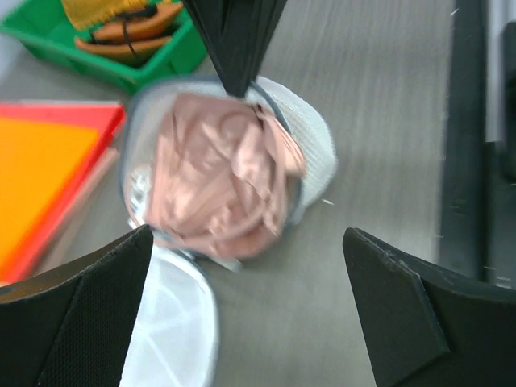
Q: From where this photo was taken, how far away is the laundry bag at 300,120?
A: 259 mm
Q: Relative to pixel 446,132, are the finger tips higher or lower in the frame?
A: Lower
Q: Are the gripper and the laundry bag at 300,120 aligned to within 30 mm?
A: No
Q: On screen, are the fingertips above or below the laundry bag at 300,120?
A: Below
